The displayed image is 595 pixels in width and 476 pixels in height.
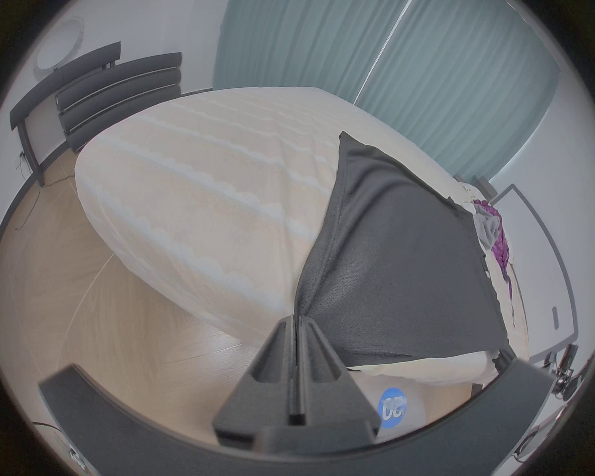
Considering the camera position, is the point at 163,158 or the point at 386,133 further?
the point at 386,133

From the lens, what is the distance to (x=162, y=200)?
0.129 metres

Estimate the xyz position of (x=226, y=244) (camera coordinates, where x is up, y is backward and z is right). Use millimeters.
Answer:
(-6, -131, -60)

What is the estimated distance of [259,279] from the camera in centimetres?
12.8

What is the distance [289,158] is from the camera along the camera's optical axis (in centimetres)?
22.1

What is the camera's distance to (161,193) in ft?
0.430

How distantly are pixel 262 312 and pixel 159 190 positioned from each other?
0.159 metres

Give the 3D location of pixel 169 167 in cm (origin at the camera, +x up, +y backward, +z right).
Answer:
(8.0, -14.7, -14.7)

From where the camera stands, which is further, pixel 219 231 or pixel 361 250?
pixel 361 250

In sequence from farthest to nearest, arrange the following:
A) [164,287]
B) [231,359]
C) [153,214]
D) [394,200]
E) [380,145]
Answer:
[380,145], [231,359], [394,200], [164,287], [153,214]

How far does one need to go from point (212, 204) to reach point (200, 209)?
0.012 m

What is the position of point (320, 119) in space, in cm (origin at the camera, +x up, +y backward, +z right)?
(34.2, -40.2, 6.7)

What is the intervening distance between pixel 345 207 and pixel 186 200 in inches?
6.72

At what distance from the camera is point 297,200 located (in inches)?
7.09

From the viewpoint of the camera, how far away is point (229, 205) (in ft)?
0.483

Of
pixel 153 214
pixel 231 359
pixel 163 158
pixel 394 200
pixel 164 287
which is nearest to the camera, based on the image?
pixel 153 214

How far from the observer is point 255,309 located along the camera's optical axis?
5.02 inches

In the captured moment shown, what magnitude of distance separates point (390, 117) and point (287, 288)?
1.766 metres

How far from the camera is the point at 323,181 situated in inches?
8.44

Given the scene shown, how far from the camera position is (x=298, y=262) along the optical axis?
0.469ft

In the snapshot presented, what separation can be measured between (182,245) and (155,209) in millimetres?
51

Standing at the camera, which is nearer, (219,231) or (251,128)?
(219,231)

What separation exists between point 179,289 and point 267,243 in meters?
0.130
